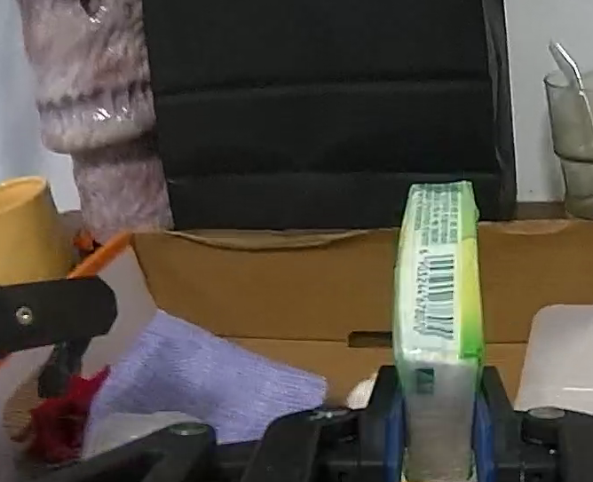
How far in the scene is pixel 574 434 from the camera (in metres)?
0.086

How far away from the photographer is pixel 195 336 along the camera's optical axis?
0.326m

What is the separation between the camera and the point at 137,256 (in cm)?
40.7

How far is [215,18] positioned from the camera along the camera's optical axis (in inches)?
17.69

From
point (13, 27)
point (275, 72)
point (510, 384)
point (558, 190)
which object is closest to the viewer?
point (510, 384)

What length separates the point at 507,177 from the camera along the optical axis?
0.430 metres

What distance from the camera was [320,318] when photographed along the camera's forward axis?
1.246ft

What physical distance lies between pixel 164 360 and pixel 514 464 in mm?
245

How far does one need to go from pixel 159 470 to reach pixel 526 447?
5.4 cm

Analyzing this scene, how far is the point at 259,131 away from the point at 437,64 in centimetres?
14.0

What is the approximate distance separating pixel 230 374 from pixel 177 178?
9.32 inches

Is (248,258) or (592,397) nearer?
(592,397)

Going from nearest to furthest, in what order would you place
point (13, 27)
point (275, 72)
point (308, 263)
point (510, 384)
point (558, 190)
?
point (510, 384)
point (308, 263)
point (275, 72)
point (558, 190)
point (13, 27)

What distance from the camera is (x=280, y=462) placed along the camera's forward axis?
0.083 m

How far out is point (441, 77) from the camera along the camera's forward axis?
396 millimetres

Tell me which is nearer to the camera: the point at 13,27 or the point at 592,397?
the point at 592,397

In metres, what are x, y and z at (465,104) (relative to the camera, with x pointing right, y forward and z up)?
(0.104, 0.397, 0.086)

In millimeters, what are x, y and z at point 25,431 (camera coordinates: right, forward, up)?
(-140, 304, -94)

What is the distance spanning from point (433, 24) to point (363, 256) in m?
0.152

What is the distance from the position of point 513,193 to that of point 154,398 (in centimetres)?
29.4

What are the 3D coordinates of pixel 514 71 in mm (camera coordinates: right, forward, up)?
(169, 488, 135)

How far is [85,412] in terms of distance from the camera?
0.935ft

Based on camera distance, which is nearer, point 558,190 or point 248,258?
point 248,258
